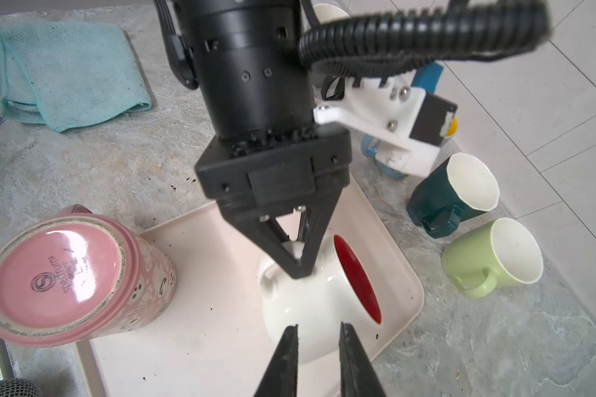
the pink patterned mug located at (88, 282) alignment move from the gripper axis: left 16.1 cm; down 3.0 cm
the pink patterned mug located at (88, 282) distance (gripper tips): 17.5 cm
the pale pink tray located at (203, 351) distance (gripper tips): 23.2 cm
